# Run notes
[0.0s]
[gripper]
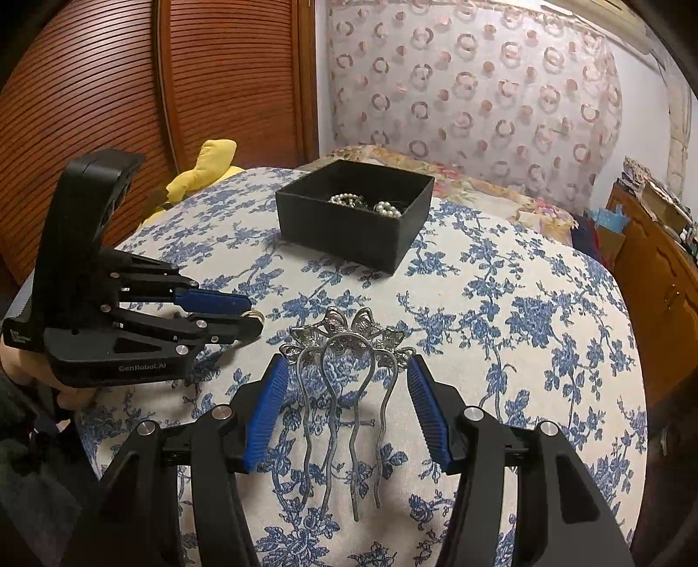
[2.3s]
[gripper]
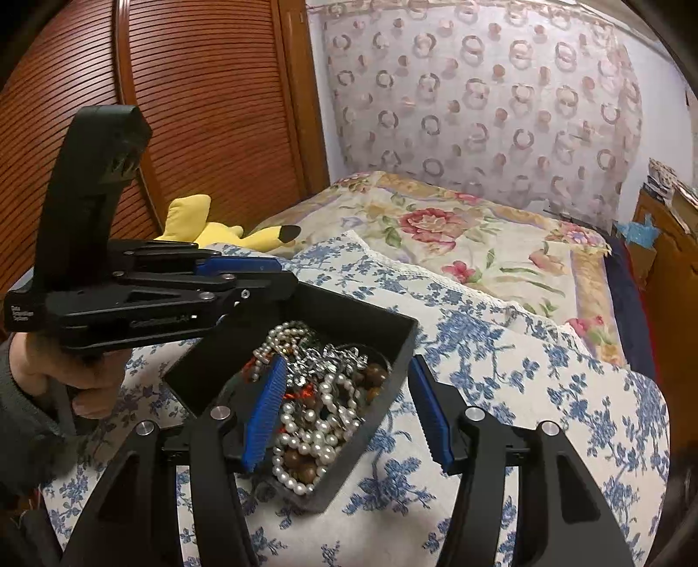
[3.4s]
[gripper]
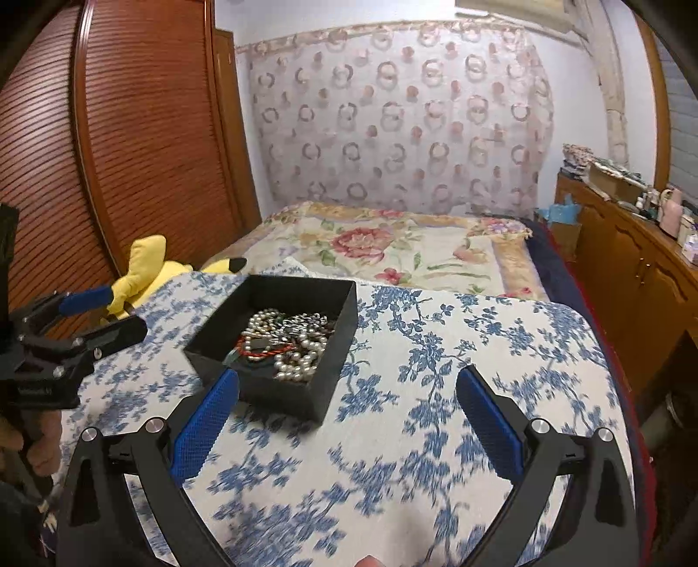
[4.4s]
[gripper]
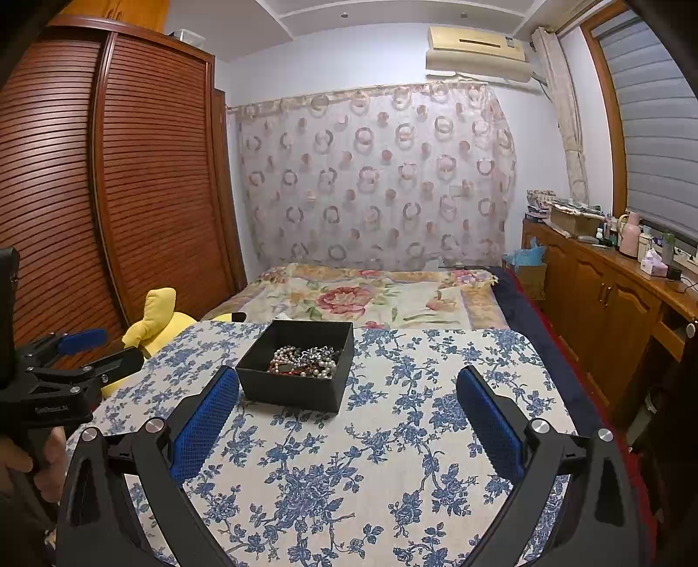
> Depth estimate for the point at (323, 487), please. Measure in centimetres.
Around 20.9 centimeters.
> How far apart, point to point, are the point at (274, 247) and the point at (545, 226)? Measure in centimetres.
225.0 centimeters
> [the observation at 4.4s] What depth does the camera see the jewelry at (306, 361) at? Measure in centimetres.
The jewelry at (306, 361) sits about 37.3 centimeters away.
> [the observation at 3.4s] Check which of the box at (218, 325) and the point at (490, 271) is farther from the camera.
The point at (490, 271) is the farther one.
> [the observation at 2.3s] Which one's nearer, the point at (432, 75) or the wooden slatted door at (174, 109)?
The wooden slatted door at (174, 109) is nearer.
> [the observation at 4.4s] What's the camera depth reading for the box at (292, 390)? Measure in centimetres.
Its depth is about 29.6 centimeters.
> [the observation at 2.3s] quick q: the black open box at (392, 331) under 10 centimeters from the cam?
no
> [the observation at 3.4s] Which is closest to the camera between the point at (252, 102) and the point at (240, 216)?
The point at (240, 216) is closer to the camera.
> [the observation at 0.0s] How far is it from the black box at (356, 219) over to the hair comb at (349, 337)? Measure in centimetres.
Close to 12.7 centimeters.
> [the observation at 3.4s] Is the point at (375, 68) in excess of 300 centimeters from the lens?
no
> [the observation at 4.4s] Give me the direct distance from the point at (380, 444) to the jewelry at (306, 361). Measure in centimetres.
Around 16.6 centimeters.
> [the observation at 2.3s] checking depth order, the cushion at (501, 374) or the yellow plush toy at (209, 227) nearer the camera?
The cushion is in front.
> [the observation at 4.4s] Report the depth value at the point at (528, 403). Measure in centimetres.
Close to 26.3 centimeters.
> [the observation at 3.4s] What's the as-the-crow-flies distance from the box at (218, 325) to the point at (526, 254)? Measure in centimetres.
109.7 centimeters or so.
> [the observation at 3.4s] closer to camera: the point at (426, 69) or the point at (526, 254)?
The point at (526, 254) is in front.
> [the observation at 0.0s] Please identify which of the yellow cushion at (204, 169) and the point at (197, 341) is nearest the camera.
Closer: the point at (197, 341)
